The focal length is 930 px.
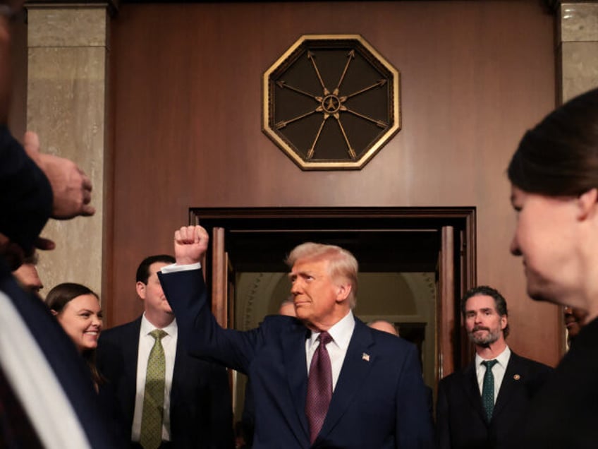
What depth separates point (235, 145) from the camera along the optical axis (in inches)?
257

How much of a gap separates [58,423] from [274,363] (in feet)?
11.3

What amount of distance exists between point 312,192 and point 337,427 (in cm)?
270

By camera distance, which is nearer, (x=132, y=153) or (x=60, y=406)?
(x=60, y=406)

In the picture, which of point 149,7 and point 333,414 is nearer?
point 333,414

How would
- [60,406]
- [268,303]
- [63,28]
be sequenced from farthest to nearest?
[268,303] > [63,28] > [60,406]

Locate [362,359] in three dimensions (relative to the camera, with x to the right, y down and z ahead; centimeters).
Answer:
(29, 61, 420)

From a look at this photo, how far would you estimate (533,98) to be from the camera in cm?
650

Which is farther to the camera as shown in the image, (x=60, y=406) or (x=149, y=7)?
(x=149, y=7)

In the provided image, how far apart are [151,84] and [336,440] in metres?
3.44

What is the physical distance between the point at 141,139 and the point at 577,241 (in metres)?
5.55

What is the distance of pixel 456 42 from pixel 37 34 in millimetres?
2885

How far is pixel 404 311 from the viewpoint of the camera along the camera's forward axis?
12.9 meters

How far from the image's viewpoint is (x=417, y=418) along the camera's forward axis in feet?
13.5

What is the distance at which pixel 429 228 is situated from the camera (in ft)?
22.2

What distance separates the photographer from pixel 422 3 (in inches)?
261

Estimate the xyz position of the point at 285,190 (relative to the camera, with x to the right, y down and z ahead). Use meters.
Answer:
(-0.09, -0.23, 6.49)

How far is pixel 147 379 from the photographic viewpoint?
493cm

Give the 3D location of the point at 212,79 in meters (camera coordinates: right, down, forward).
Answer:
(-0.61, -1.02, 6.55)

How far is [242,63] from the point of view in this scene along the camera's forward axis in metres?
6.55

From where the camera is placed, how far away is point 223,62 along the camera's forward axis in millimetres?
6562

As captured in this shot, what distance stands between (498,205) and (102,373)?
298cm

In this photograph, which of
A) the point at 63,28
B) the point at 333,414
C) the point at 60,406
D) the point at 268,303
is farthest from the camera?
the point at 268,303
